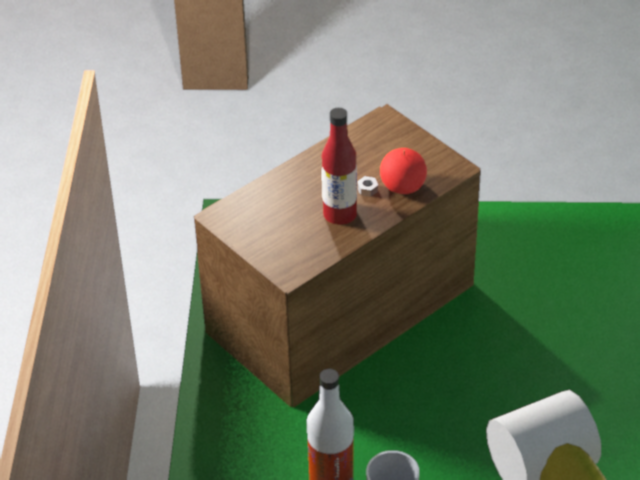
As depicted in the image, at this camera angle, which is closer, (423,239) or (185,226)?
(423,239)

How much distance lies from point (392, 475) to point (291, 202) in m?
0.516

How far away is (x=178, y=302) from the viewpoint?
13.315 feet

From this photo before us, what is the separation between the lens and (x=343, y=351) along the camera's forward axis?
3.036 metres

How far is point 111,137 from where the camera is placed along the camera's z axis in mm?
4505

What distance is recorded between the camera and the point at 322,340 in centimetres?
296.7

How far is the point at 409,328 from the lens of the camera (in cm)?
315.5

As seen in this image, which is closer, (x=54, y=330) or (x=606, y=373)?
(x=54, y=330)

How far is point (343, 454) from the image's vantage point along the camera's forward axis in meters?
2.766

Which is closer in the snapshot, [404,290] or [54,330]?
[54,330]

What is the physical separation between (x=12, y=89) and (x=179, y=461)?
200.1 cm

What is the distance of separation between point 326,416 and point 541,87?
212.4cm

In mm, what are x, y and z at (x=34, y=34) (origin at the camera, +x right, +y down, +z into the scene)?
(-830, -598, 4841)

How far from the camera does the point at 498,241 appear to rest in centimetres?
332.0

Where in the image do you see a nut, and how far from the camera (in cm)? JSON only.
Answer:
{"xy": [369, 189], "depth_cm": 296.9}

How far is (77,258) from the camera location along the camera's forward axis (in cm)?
305.5

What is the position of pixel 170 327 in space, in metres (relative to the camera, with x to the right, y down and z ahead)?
(-0.359, 0.210, 3.999)

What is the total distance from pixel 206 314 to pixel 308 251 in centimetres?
32.3
